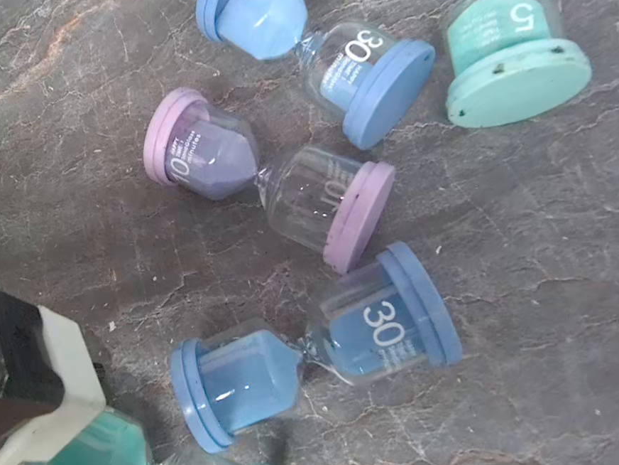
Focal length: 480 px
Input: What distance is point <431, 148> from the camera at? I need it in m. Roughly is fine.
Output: about 0.23 m
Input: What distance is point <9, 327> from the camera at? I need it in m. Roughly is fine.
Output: about 0.10 m
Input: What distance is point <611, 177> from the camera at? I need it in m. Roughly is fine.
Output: about 0.22 m
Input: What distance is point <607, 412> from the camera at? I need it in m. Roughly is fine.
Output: about 0.20 m
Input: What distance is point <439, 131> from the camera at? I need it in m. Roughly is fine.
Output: about 0.23 m
